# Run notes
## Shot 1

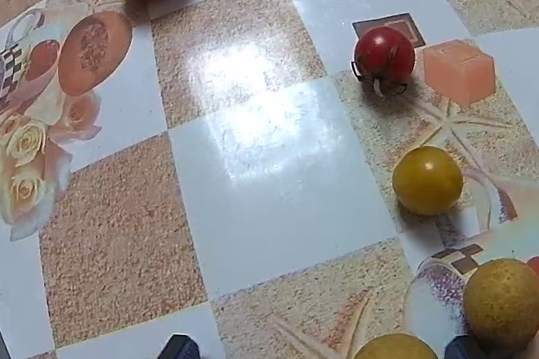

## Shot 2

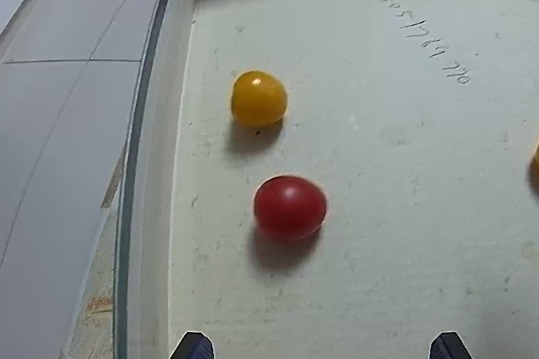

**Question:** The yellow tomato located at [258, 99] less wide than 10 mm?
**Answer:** Nope

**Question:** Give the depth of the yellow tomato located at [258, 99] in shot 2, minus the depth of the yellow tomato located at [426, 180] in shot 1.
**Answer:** 27 mm

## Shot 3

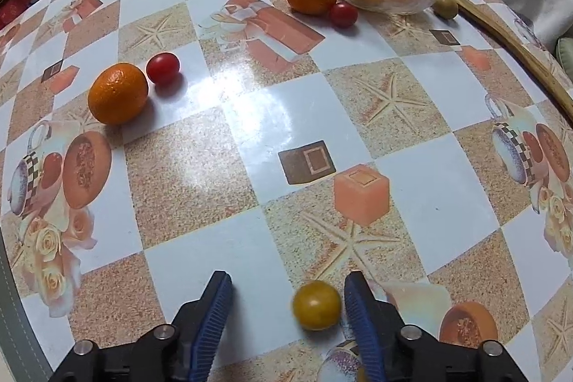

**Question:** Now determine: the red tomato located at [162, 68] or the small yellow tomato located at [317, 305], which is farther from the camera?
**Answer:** The red tomato

